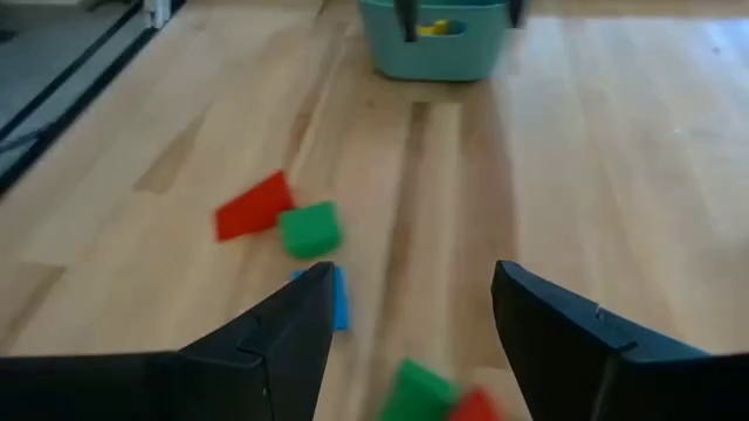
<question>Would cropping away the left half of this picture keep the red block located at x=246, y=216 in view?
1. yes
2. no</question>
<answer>2.</answer>
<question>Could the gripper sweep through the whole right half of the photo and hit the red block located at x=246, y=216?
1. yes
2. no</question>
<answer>2.</answer>
